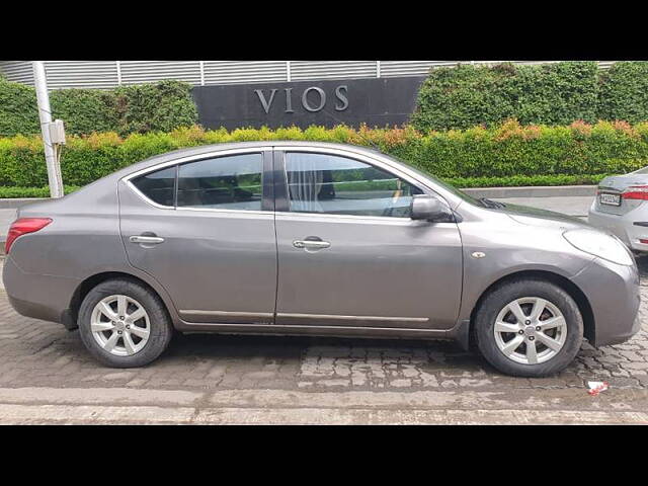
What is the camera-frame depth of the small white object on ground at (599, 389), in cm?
351.2
